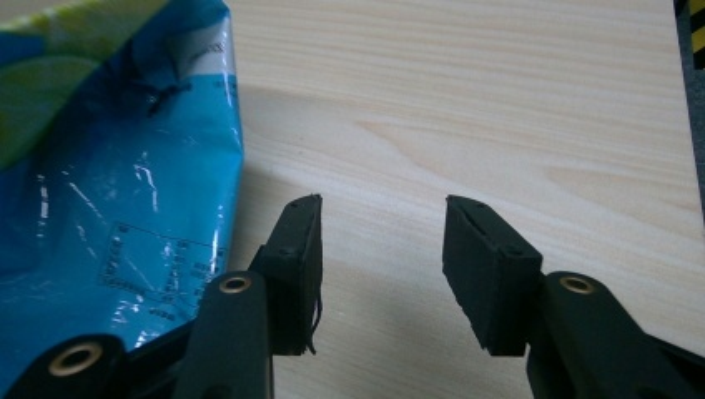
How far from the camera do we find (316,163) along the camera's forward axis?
0.553 feet

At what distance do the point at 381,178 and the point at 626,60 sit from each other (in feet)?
0.477

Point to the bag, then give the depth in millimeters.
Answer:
[108,192], 133 millimeters

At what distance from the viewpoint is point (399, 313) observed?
0.439 feet

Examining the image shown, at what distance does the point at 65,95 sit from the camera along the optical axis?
0.109 m

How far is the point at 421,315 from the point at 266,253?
0.266ft

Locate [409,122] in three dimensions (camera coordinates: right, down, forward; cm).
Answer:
(2.8, -3.8, 17.7)

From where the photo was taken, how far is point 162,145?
0.465ft

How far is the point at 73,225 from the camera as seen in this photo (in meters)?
0.127

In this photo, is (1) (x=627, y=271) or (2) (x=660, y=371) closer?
(2) (x=660, y=371)

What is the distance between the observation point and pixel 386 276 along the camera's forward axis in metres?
0.141

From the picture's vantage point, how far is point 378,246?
5.78 inches

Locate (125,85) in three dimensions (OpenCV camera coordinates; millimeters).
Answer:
(-89, -45, 142)

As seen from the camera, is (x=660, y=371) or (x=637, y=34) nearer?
(x=660, y=371)

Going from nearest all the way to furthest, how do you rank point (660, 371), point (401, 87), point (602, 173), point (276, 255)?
1. point (660, 371)
2. point (276, 255)
3. point (602, 173)
4. point (401, 87)

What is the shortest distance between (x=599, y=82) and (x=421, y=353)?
16.0cm

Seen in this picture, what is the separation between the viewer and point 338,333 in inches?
5.19

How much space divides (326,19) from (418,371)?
0.655 feet
